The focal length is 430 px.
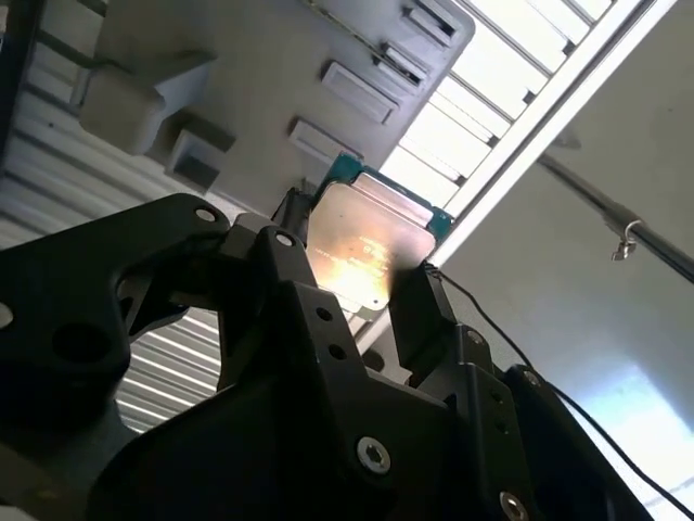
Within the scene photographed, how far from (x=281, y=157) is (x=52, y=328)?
11.51 inches

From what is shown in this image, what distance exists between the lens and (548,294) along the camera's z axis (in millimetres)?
1467

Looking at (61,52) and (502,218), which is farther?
(502,218)

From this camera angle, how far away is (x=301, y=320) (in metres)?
0.081

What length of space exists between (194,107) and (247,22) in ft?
0.238

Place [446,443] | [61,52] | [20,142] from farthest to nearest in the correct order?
[20,142], [61,52], [446,443]

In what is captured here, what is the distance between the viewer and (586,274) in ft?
4.674

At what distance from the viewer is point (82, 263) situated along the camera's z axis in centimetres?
7.4

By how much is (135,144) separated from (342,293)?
0.402ft

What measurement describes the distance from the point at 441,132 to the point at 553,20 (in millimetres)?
106

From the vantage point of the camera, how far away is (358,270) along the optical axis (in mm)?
147

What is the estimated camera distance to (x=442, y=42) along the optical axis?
29.1 cm

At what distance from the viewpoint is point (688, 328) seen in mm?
1554

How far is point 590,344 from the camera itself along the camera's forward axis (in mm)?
1590

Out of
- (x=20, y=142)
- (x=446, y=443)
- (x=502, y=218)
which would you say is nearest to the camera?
(x=446, y=443)

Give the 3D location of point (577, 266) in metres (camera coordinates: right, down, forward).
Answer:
(0.764, 0.022, 1.409)

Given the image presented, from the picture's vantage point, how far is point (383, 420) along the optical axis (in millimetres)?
69

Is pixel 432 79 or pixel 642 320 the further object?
pixel 642 320

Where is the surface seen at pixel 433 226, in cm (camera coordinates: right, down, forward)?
(2.8, -1.1, 13.9)

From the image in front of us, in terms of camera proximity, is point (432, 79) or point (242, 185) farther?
point (242, 185)

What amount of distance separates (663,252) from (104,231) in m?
1.683

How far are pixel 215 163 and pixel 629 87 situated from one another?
3.986ft

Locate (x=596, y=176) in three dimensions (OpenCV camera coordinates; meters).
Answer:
(0.738, -0.245, 1.251)
